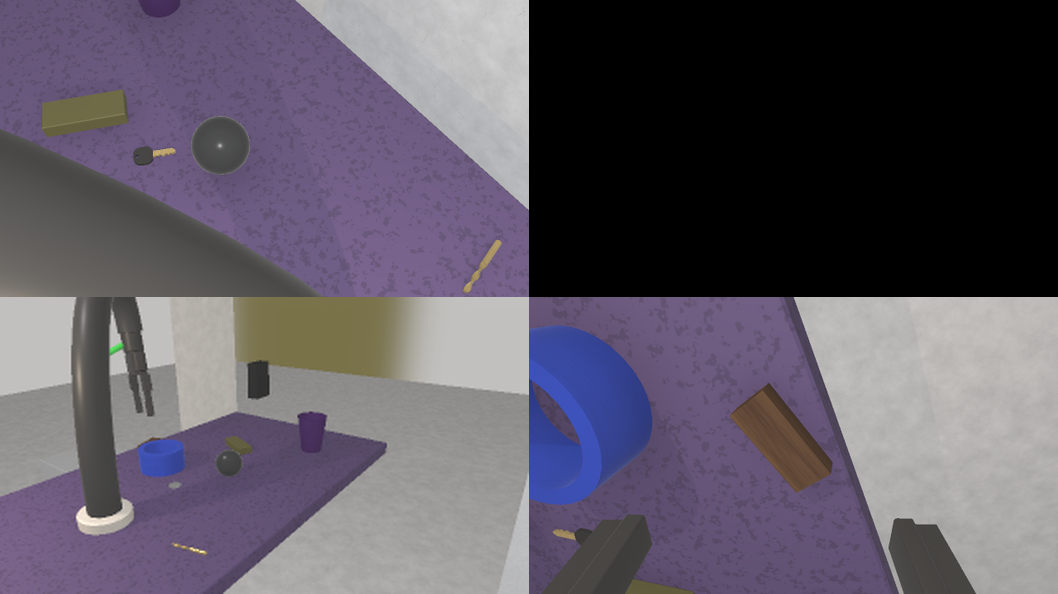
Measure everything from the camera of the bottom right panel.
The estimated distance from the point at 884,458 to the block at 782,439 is 83.7cm.
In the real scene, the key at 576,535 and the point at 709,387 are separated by 20.0cm, point to point.
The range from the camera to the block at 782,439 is 18.3cm.
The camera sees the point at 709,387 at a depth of 19.1cm.
